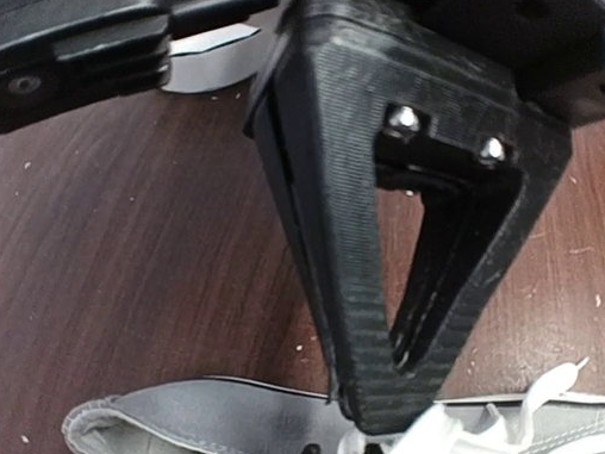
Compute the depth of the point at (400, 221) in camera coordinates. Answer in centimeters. about 22 cm
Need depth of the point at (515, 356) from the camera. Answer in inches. about 6 in
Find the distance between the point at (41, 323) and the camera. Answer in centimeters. about 20 cm
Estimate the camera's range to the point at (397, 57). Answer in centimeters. about 6 cm
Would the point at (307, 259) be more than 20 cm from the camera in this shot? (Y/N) N
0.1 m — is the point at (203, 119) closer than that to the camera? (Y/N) N
